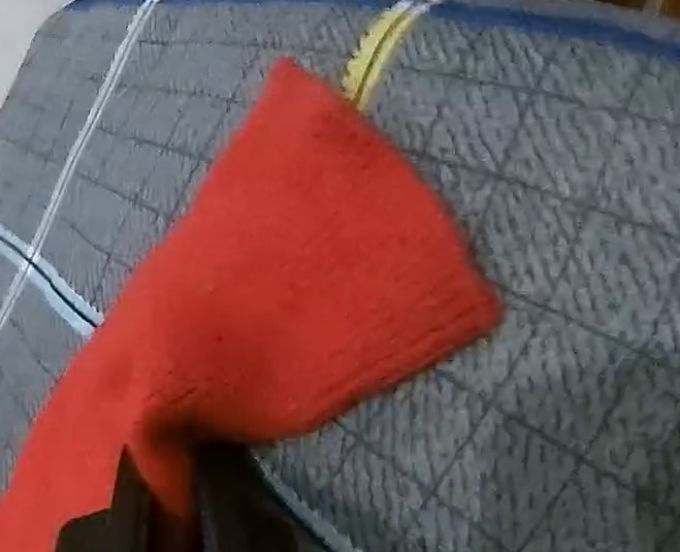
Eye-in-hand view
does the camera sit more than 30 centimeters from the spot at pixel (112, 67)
No.
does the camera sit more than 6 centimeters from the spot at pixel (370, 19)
Yes.
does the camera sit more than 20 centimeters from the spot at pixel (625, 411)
No.
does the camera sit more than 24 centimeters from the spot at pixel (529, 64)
No.
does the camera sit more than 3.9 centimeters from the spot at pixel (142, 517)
Yes.
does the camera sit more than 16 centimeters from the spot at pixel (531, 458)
No.
